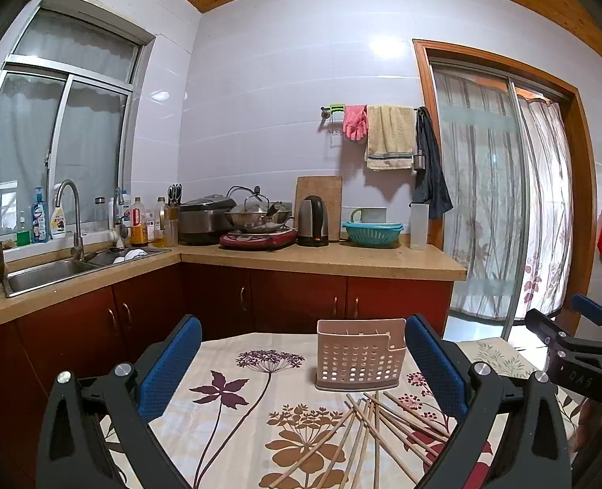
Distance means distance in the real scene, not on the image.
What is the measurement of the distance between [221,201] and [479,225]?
5.118 feet

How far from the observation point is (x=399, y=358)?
433 mm

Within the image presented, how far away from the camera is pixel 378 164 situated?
118.3 centimetres

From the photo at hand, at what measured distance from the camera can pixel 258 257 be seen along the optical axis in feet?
2.984

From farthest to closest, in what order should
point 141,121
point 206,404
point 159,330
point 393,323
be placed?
point 141,121
point 159,330
point 393,323
point 206,404

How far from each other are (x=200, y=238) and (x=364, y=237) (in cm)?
78.6

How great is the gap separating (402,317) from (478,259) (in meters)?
0.973

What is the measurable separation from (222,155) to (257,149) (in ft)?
0.879

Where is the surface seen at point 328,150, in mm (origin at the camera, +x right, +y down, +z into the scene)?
(152, -531, 1315)

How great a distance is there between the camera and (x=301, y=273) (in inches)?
33.62

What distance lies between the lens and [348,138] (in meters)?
1.149

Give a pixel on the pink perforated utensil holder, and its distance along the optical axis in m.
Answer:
[360, 359], 0.432 m

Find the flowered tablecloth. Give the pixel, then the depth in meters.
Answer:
(240,390), 0.448 meters

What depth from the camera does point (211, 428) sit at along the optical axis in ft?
1.074

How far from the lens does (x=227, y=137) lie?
147.9cm

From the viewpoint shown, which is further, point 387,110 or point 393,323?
point 387,110

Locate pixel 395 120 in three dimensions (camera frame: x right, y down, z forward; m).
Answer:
(0.488, -0.643, 1.096)

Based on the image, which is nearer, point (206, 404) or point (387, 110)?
point (206, 404)

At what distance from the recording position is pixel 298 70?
1.279 m
